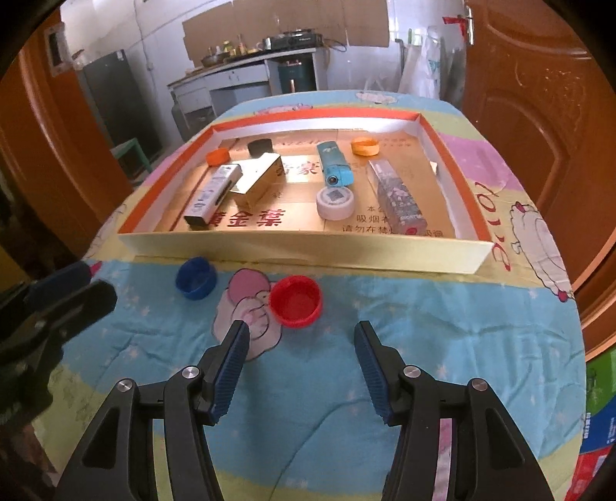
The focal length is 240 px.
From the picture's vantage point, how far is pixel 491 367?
0.316 ft

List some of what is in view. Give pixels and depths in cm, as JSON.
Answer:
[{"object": "cartoon-print cloth", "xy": [424, 347], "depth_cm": 11.4}, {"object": "red cap", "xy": [295, 296], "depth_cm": 14.0}, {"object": "blue cap", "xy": [195, 278], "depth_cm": 15.9}]

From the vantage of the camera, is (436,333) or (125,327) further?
(125,327)

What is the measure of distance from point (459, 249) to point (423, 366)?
70mm

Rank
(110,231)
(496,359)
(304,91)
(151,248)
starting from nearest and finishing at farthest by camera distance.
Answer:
(496,359) → (151,248) → (110,231) → (304,91)

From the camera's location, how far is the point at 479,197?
0.180m

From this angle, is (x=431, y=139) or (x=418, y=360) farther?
(x=431, y=139)

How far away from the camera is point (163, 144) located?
2286 mm

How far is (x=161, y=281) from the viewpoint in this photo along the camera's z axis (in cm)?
17.0

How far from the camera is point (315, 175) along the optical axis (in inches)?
8.34

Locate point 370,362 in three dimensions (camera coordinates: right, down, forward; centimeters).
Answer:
(2.7, 4.0, 8.8)

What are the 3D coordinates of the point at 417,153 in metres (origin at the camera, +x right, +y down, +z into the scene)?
(0.124, -0.120, 0.218)

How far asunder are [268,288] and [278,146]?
19.7 cm

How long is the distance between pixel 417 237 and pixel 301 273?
7.5cm

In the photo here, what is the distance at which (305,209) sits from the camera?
190 millimetres

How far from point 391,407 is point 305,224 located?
0.143 meters

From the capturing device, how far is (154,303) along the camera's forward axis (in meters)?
0.159

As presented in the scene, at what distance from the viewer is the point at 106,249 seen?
0.691 ft
